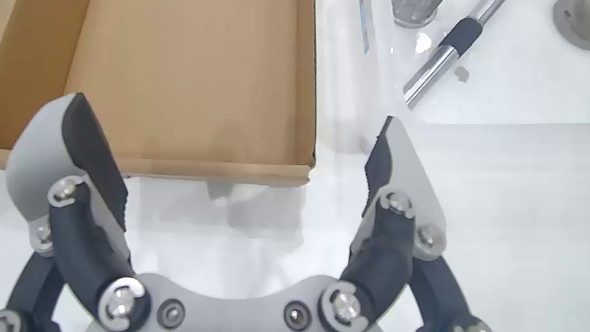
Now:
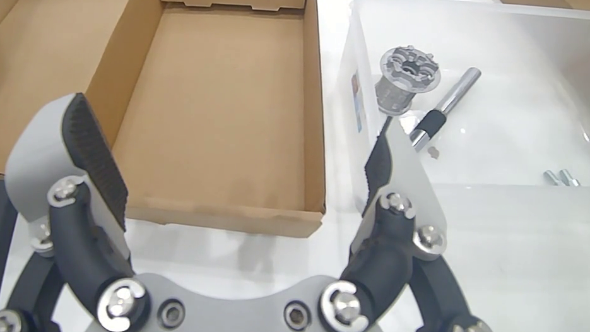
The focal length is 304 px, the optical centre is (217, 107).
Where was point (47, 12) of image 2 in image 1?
out of view
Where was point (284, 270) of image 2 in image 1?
[273, 224]
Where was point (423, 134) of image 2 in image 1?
[450, 50]
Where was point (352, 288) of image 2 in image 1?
on the gripper
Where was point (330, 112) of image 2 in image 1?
[331, 28]
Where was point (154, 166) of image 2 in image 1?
[115, 111]
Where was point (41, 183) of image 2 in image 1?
on the gripper
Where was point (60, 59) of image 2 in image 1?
out of view
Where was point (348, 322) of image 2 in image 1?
on the gripper
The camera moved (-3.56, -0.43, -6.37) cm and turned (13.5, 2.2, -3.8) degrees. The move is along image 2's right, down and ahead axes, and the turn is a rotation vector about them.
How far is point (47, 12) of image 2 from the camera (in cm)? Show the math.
In image 1: out of view, so can't triangulate
Depth by eye ~ 39.4 cm
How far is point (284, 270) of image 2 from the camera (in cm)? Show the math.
In image 1: (273, 224)
Lens distortion: small
Without the rotation = (273, 224) rotated by (-13.5, -2.2, 3.8) degrees = (256, 319)
Disparity in y = 319 - 270 = 49 px
Pixels from centre = 319 - 107 = 212 px
Depth = (focal length * move down - pixels from centre * move ahead) / disparity = (304 * (-0.43) - 212 * (-6.37)) / 49 = (-130.72 - (-1350.44)) / 49 = 1219.72 / 49 = 24.9 cm
